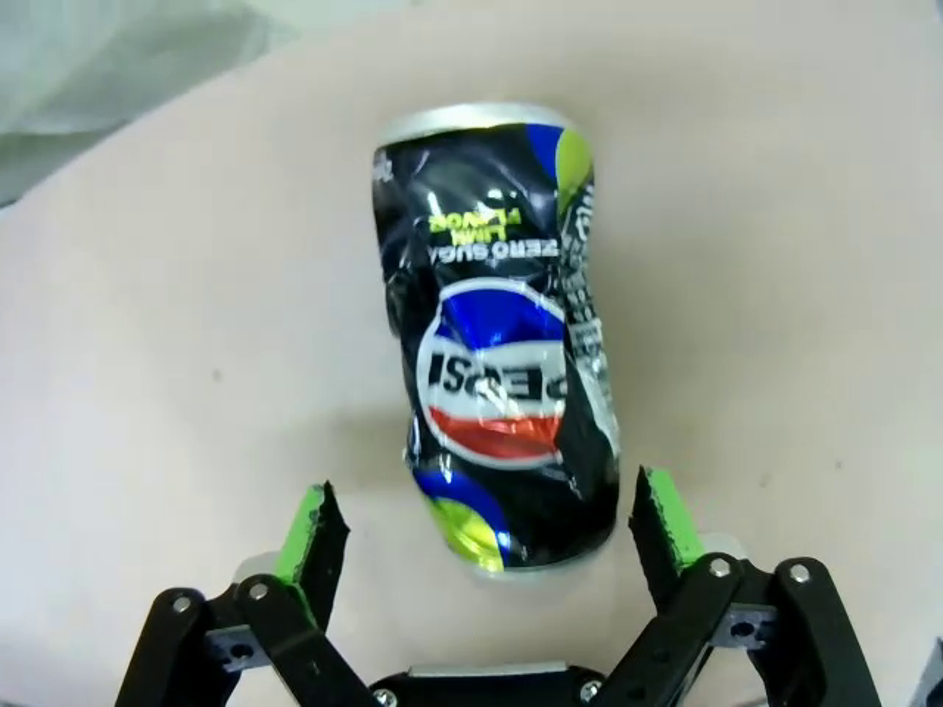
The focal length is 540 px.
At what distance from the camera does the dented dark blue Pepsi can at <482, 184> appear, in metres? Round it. 0.11 m
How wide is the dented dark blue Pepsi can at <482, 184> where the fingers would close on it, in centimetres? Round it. 5 cm
